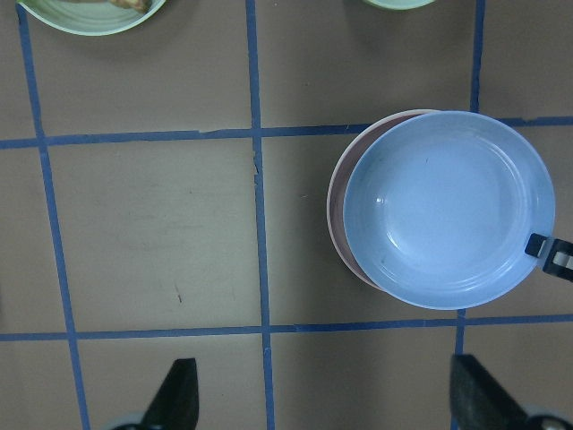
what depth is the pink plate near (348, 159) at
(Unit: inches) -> 17.6 in
